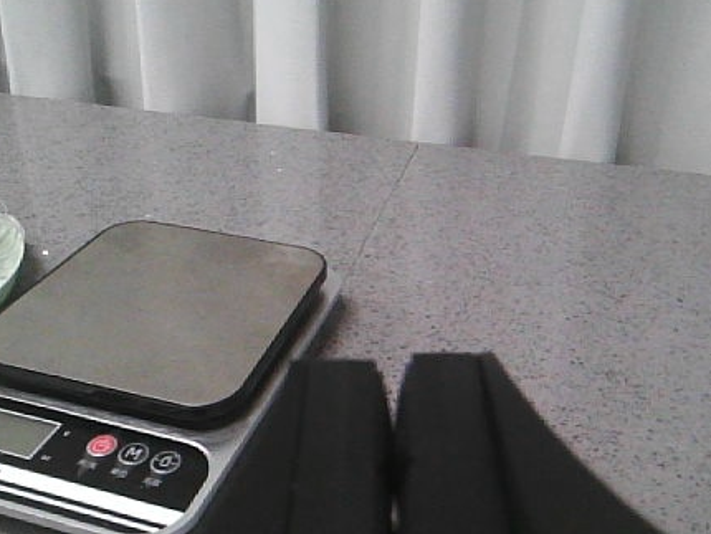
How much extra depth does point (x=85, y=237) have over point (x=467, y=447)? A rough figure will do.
Point (x=85, y=237) sits 46 cm further back.

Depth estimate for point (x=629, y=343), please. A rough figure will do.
That's 45 cm.

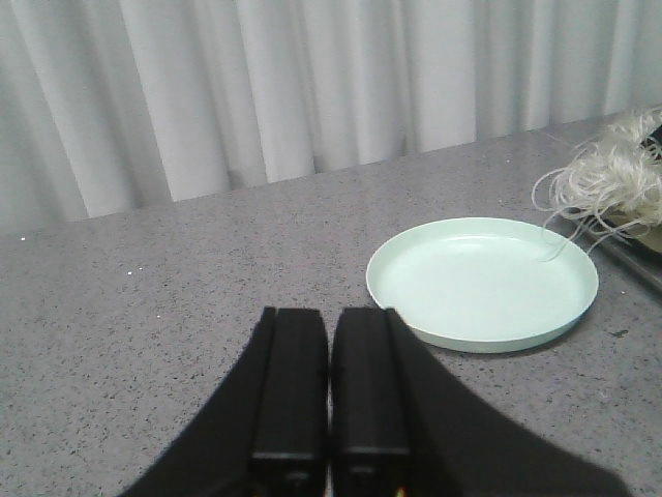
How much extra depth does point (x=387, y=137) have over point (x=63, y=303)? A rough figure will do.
Point (x=387, y=137) sits 24 cm further back.

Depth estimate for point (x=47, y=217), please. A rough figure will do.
That's 74 cm.

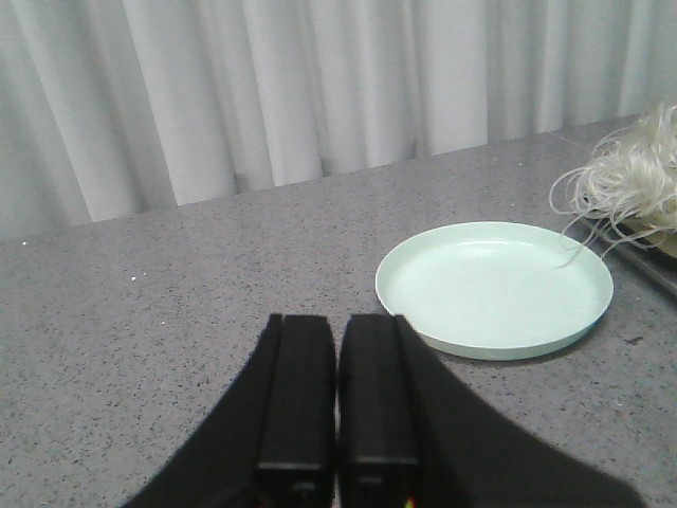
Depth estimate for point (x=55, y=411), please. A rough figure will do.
That's 39 cm.

